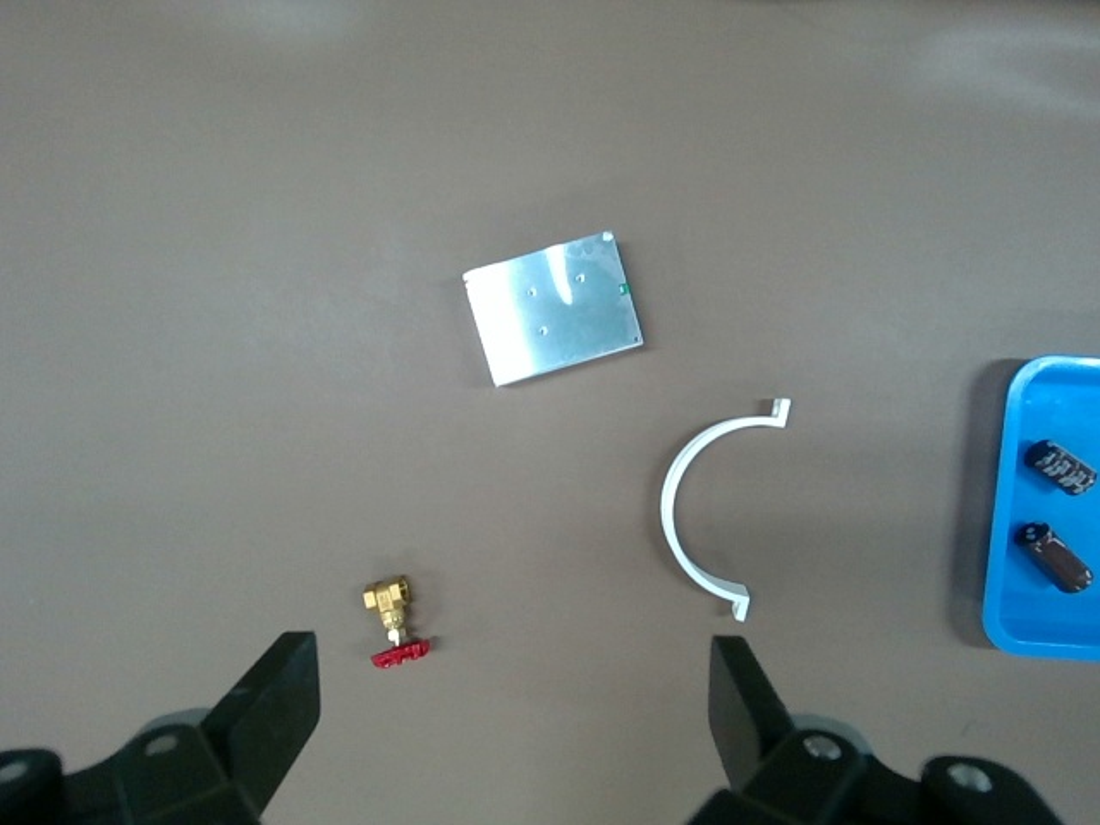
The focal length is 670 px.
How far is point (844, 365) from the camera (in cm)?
59.5
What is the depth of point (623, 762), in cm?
62.3
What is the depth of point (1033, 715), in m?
0.613
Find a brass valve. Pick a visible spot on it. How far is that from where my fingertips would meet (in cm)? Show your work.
Where the fingertips would meet: at (513, 671), depth: about 16.4 cm
Brass valve: at (397, 621), depth: about 59.6 cm
Forward = object depth - fingertip depth = 59.6 - 16.4 = 43.2 cm
Right of the fingertips: about -13.1 cm
Down from the fingertips: about 11.8 cm
Distance = sqrt(forward^2 + right^2 + down^2) = sqrt(43.2^2 + (-13.1)^2 + 11.8^2) = 46.7 cm
